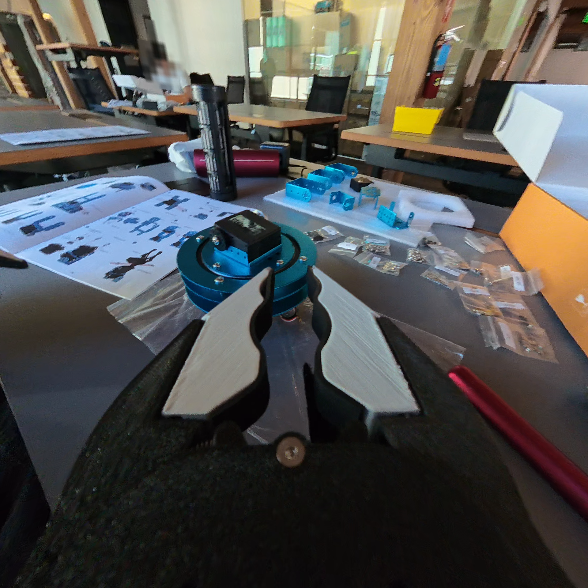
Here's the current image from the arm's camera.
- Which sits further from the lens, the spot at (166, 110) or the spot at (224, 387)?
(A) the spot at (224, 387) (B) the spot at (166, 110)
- B
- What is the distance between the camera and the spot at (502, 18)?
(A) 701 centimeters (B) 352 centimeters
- B
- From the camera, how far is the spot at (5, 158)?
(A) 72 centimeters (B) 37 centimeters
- A
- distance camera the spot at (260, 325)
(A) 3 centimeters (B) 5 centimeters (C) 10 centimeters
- C
